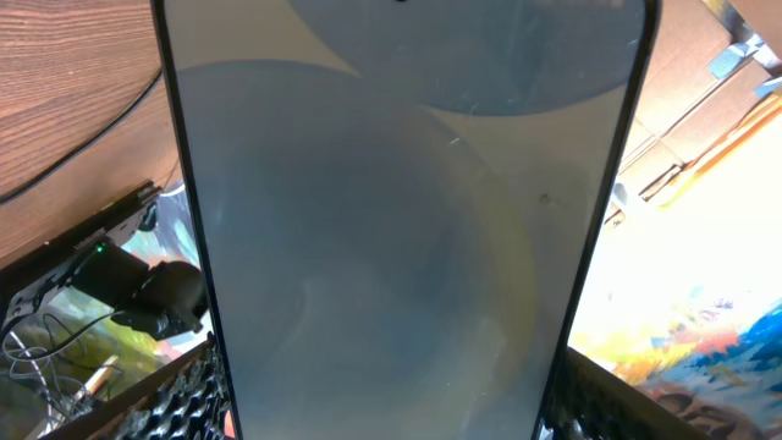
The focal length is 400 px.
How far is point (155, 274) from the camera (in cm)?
45.5
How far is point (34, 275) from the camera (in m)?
0.394
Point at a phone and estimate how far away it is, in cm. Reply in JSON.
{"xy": [402, 220], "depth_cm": 7.6}
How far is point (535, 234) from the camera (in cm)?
7.6
